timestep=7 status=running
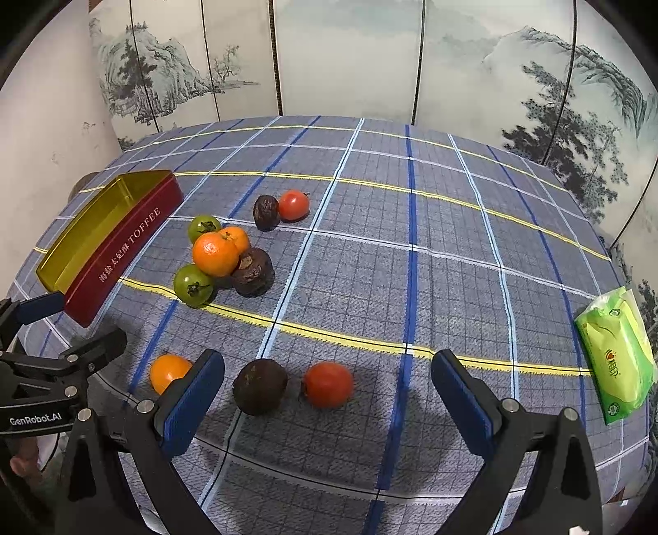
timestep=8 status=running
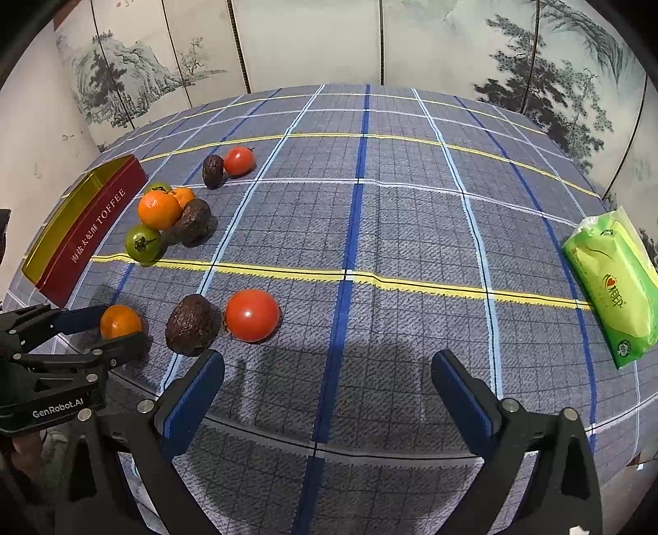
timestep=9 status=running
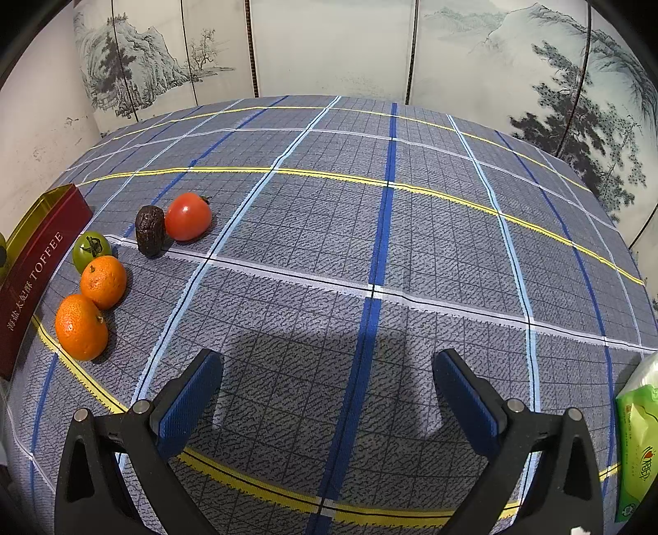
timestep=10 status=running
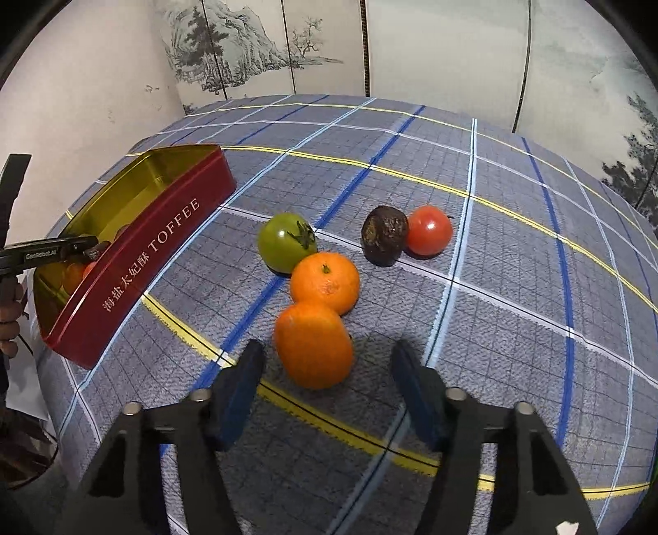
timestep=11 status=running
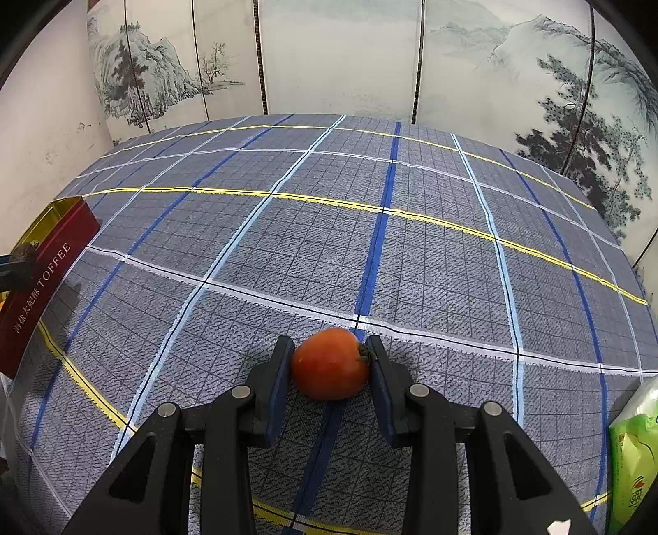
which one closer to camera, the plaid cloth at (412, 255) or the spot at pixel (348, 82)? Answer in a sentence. Weighing the plaid cloth at (412, 255) against the spot at pixel (348, 82) for camera distance, the nearer is the plaid cloth at (412, 255).
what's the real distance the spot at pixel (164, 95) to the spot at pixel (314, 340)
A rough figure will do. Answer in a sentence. The Euclidean distance from the spot at pixel (164, 95) to the spot at pixel (314, 340) measures 1.51 m.
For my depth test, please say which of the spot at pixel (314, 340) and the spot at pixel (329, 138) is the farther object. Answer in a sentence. Of the two, the spot at pixel (314, 340) and the spot at pixel (329, 138), the farther is the spot at pixel (329, 138).
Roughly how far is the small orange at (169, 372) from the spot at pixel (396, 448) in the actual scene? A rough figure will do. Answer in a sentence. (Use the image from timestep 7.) A string stretched from the small orange at (169, 372) to the spot at pixel (396, 448) would measure 0.16 m.
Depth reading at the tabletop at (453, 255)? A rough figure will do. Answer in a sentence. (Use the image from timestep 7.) The camera is separated from the tabletop at (453, 255) by 0.24 m.
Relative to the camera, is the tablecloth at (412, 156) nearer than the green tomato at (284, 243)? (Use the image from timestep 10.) no
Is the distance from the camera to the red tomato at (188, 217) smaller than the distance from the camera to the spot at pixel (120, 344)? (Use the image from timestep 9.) no
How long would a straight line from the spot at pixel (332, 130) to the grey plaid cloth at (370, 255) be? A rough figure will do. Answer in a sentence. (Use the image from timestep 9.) The estimated distance from the grey plaid cloth at (370, 255) to the spot at pixel (332, 130) is 0.20 m.
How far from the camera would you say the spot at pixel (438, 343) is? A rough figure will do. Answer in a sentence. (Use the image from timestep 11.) The range from the camera to the spot at pixel (438, 343) is 0.13 m.
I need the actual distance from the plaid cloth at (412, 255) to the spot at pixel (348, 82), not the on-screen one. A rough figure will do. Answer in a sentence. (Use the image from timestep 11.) The distance separating the plaid cloth at (412, 255) and the spot at pixel (348, 82) is roughly 0.71 m.
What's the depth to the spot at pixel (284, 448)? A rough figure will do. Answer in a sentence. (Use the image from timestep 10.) The spot at pixel (284, 448) appears at a camera distance of 0.10 m.
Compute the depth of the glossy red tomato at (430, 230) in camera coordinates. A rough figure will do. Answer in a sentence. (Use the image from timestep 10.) In camera coordinates, the glossy red tomato at (430, 230) has a depth of 0.14 m.
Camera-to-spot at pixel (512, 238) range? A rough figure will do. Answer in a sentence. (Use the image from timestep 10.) The distance from the camera to the spot at pixel (512, 238) is 0.17 m.
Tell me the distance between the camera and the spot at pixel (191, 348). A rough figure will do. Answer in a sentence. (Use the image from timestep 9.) The spot at pixel (191, 348) sits 0.11 m from the camera.
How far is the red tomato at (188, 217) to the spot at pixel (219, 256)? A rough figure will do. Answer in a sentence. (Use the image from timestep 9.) A straight line from the red tomato at (188, 217) to the spot at pixel (219, 256) would be 0.03 m long.
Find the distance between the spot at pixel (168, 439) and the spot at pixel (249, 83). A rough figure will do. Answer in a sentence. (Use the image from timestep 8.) The 3D distance between the spot at pixel (168, 439) and the spot at pixel (249, 83) comes to 1.05 m.
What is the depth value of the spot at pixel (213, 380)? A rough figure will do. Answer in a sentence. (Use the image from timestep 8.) The spot at pixel (213, 380) sits 0.09 m from the camera.
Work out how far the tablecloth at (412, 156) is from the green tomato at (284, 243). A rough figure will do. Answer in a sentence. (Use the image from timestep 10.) A string stretched from the tablecloth at (412, 156) to the green tomato at (284, 243) would measure 0.20 m.
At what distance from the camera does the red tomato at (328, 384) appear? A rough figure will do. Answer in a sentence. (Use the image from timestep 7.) The red tomato at (328, 384) appears at a camera distance of 0.14 m.
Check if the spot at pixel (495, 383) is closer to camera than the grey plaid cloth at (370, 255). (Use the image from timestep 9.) yes
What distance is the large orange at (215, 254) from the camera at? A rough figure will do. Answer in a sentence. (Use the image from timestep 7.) The camera sees the large orange at (215, 254) at a depth of 0.18 m.
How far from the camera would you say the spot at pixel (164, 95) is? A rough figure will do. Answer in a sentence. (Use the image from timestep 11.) The range from the camera to the spot at pixel (164, 95) is 0.86 m.
